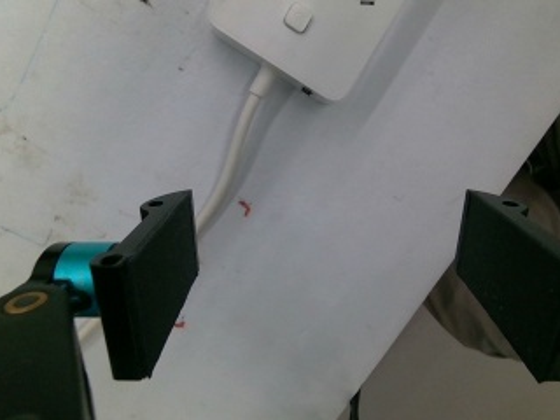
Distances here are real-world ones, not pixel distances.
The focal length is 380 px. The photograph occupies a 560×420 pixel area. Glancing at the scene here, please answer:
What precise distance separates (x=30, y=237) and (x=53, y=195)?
0.033m

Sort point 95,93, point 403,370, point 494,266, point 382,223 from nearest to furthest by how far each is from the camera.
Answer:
point 494,266, point 95,93, point 382,223, point 403,370

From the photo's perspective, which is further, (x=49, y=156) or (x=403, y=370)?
(x=403, y=370)

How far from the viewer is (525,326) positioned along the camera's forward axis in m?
0.079

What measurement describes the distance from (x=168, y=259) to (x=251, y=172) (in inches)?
6.23

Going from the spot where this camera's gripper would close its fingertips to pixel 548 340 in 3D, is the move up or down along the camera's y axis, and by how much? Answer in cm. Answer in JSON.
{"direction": "down", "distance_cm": 1.8}

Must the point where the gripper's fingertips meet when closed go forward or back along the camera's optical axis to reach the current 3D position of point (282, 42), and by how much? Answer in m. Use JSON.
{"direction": "forward", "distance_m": 0.087}

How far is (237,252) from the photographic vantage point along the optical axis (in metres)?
0.258

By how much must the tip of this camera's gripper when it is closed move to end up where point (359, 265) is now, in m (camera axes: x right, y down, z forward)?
(0.042, 0.031, 0.150)

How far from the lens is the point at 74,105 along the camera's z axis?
232 mm

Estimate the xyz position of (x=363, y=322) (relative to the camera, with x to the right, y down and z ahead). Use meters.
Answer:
(0.061, 0.082, 0.274)

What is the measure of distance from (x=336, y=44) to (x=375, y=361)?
0.222 metres

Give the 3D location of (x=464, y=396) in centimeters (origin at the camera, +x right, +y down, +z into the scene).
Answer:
(55.9, 56.4, 112.1)

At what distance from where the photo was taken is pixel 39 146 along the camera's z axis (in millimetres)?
237

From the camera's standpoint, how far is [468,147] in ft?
0.806

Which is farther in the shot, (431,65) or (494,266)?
(431,65)

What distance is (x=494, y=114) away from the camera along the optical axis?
0.241 metres

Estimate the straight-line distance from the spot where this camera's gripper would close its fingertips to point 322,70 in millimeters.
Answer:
123

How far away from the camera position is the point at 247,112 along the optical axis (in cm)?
22.2

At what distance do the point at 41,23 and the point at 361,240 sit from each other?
23.4cm

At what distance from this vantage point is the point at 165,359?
275 mm

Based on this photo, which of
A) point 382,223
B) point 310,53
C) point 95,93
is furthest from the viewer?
point 382,223

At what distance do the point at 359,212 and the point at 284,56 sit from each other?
0.111 meters

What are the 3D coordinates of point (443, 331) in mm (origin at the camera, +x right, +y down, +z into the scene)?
(466, 346, 1060)

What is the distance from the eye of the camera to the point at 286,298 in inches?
10.51

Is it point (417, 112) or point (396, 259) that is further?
point (396, 259)

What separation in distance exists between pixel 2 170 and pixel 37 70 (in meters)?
0.066
